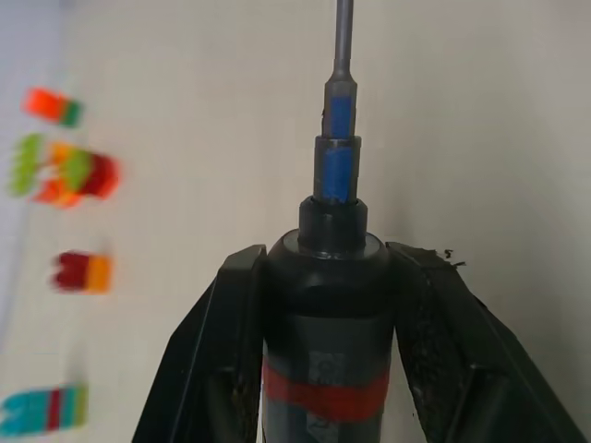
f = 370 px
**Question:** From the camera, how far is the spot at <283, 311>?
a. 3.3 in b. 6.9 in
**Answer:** a

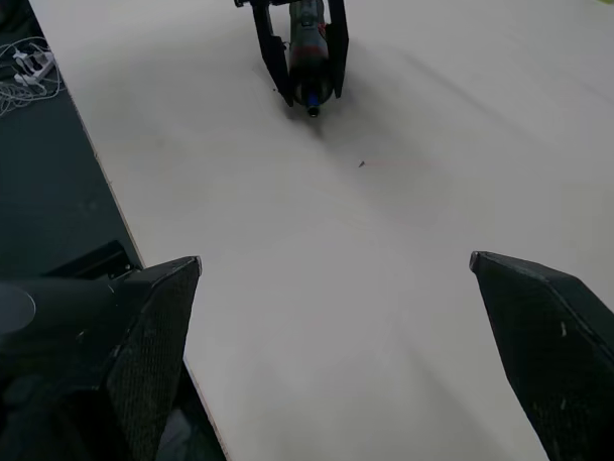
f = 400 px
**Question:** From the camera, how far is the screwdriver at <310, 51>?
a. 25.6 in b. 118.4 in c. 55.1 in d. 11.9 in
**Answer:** d

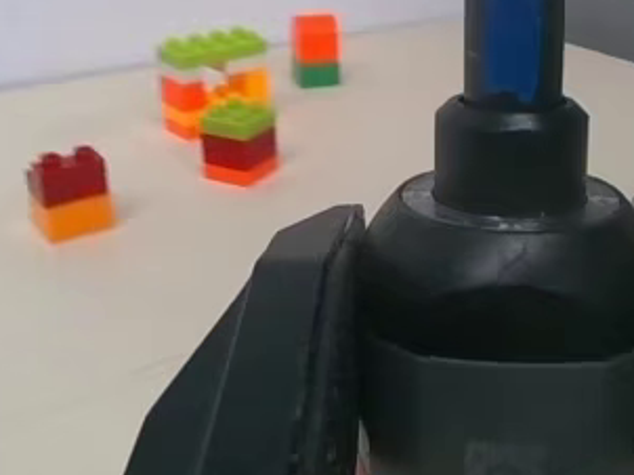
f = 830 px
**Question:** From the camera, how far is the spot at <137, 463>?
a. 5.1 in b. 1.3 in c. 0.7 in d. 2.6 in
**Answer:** d

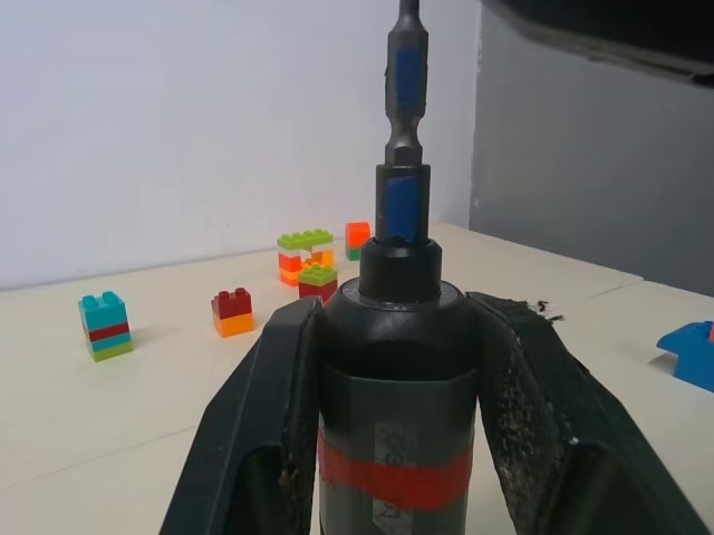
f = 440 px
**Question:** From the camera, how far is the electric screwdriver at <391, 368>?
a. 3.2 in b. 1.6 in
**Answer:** a

